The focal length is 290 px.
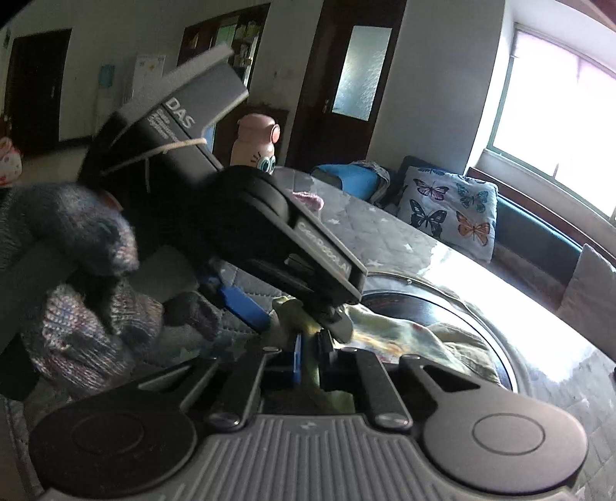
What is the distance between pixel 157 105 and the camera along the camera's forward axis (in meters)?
0.087

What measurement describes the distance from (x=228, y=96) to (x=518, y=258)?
1806 mm

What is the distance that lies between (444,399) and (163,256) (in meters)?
0.117

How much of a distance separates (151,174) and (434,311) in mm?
340

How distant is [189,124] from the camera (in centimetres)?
9.9

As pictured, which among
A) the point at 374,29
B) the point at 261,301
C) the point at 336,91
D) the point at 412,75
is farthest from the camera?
the point at 336,91

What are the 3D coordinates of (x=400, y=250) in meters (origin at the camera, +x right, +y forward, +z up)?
(0.155, 0.467, 0.027)

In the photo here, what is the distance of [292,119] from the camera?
2502 millimetres

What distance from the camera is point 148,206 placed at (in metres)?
0.106

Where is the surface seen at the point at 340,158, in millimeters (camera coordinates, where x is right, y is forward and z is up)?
(282, 2403, 958)

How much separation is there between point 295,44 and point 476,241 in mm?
2454

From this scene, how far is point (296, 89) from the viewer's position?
237.6 cm

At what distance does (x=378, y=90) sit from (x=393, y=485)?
93.62 inches

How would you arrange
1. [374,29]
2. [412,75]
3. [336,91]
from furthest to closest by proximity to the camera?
[336,91] → [374,29] → [412,75]

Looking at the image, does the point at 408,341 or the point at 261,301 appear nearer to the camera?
the point at 408,341

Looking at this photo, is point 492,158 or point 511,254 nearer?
point 511,254

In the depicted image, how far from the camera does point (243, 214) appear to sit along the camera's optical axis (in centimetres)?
10.5

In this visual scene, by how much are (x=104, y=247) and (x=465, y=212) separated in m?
1.658

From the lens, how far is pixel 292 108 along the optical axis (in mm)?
2471

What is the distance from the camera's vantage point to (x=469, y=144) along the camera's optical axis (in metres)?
1.595

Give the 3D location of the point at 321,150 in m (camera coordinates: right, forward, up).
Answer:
(0.119, 2.548, 1.101)

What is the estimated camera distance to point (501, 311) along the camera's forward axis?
1.225 ft
